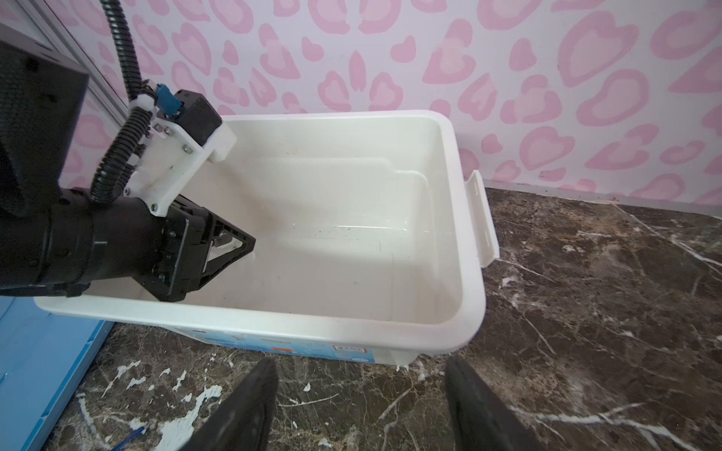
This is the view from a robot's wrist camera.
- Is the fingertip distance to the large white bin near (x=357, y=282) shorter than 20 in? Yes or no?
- yes
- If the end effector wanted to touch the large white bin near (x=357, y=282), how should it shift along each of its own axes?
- right: 0.1 in, down: 5.3 in, forward: 8.6 in
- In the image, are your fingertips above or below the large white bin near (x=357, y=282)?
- below
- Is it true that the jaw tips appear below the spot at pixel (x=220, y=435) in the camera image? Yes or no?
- no
